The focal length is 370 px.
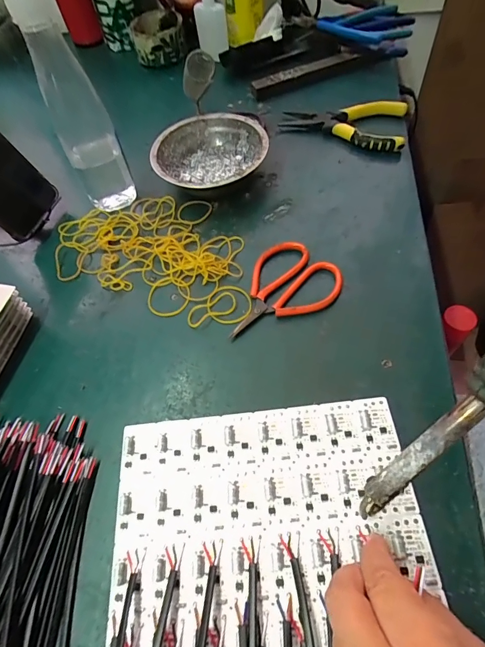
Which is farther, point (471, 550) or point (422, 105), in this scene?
point (422, 105)

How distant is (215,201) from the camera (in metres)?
0.419

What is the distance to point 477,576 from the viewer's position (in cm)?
22.4

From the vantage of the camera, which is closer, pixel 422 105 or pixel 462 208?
pixel 422 105

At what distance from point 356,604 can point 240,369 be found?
0.173 meters

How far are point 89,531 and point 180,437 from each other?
0.285 feet

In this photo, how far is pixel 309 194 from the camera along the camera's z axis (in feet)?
1.353

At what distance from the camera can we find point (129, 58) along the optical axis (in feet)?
1.992

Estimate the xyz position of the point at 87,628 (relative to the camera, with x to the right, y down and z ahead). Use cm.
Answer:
(-9.6, 18.8, 22.8)

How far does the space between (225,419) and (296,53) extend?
1.704ft

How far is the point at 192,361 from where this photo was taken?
1.046 ft

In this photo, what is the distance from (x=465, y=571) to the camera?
0.226m

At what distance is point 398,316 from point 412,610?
21.5 cm

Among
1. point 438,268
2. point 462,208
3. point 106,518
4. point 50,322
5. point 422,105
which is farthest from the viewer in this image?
point 438,268

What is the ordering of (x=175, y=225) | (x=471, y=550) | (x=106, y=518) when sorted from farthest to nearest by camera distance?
(x=175, y=225), (x=106, y=518), (x=471, y=550)

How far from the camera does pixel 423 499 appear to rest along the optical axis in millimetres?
248

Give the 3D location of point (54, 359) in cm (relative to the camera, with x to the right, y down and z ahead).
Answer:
(-16.8, 3.2, 33.1)

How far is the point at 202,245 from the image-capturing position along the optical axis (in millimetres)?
376

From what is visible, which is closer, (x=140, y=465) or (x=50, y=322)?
(x=140, y=465)

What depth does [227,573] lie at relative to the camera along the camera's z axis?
0.775 feet

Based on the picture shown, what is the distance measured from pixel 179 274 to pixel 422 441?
252 mm

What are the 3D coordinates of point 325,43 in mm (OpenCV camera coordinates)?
(114, -383, 507)

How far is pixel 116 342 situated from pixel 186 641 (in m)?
0.222
